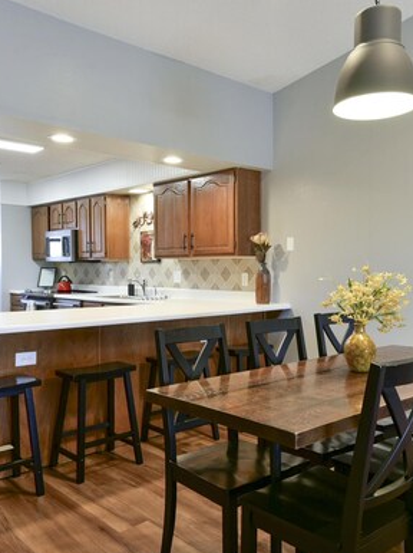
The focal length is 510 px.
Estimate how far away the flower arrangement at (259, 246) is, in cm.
441.0
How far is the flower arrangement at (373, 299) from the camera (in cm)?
225.6
